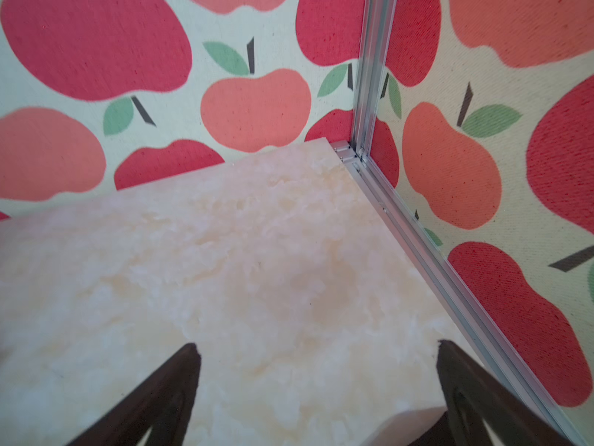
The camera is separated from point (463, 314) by 29.2 cm.
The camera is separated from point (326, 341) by 27.7 cm.
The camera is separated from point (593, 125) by 18.9 cm.
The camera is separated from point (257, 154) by 47.8 cm.
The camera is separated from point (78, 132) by 39.3 cm.
